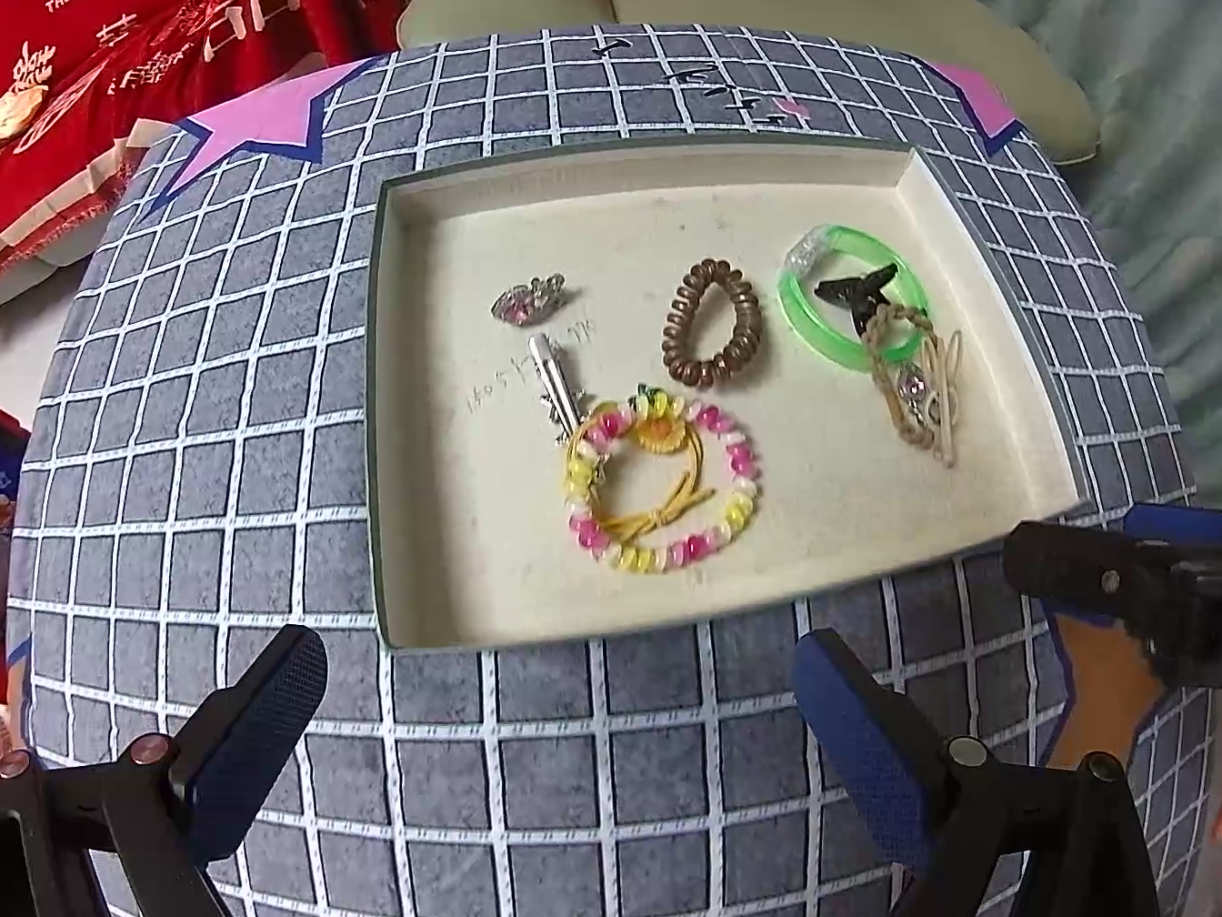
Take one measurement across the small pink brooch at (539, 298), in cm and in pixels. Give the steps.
Real size ≈ 3.3 cm
Endpoints: (497, 320), (565, 286)
Size in the image = √((565 - 497)² + (320 - 286)²) = 76 px
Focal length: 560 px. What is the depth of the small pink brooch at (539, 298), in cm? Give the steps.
Depth = focal length × real size / size in the image = 560 × 3.3 / 76 = 24.3 cm
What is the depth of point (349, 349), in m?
0.243
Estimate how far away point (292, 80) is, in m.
0.342
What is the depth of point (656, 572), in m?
0.200
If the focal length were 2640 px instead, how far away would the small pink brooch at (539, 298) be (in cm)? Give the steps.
Depth = focal length × real size / size in the image = 2640 × 3.3 / 76 = 114.6 cm
